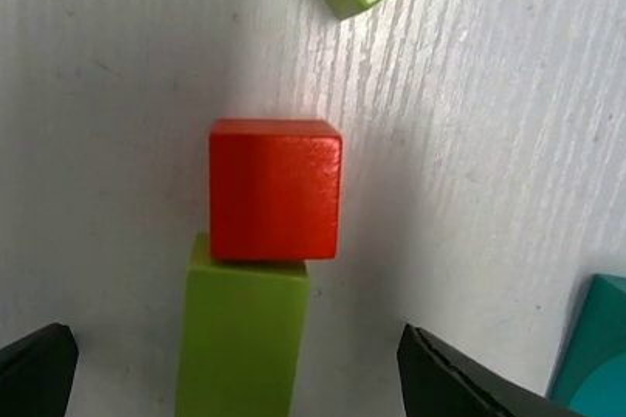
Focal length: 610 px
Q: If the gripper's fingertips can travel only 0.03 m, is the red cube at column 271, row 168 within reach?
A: no
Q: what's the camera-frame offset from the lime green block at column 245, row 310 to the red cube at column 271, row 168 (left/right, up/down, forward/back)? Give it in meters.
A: right by 0.005 m; up by 0.027 m; back by 0.008 m
